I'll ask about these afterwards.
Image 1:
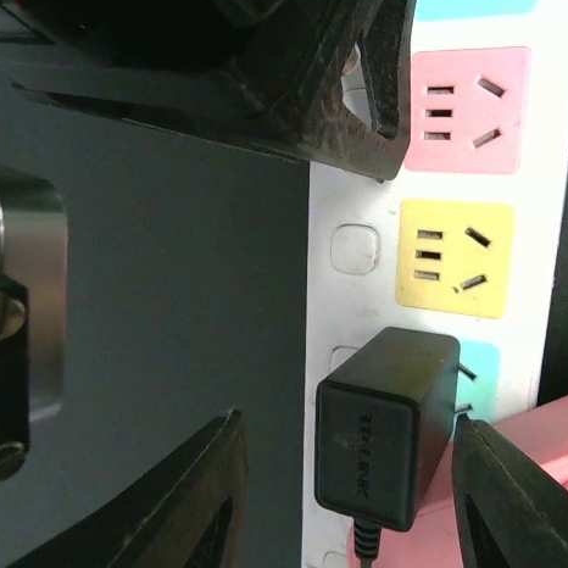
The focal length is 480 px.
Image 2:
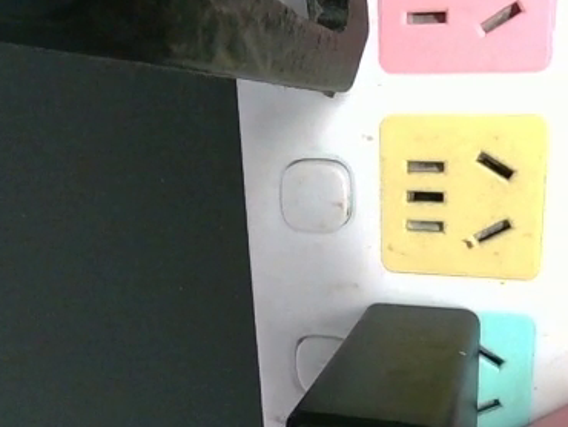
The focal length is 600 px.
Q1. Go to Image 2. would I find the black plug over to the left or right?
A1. Right.

